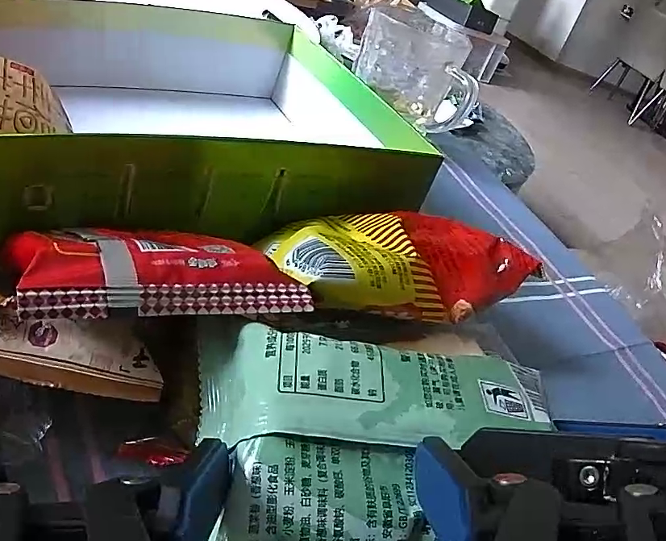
<question>How far into the scene is the surface at (206, 300), counting from the camera?</question>
<answer>approx. 181 millimeters</answer>
<question>What distance is there between the surface at (206, 300) and the surface at (439, 63)?</question>
<answer>approx. 328 millimeters</answer>
<question>the depth at the surface at (125, 170)?</question>
<answer>approx. 237 millimeters</answer>
<question>From the camera's point of view, is the surface at (101, 530) or the surface at (158, 294) farther away?</question>
<answer>the surface at (158, 294)</answer>
